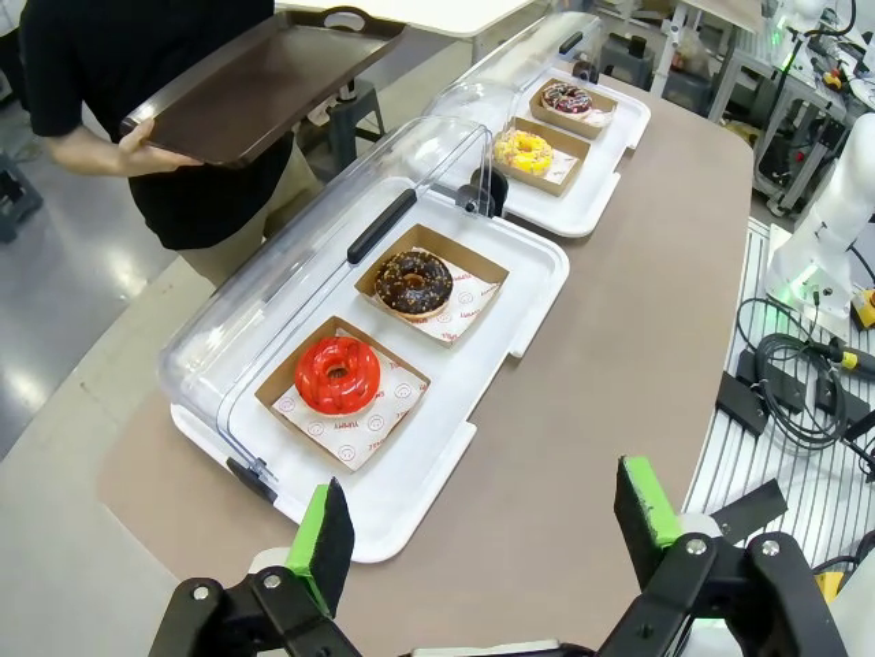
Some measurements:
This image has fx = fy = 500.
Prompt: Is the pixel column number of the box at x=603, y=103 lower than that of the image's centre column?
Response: no

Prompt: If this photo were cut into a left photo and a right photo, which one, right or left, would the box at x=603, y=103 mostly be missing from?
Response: left

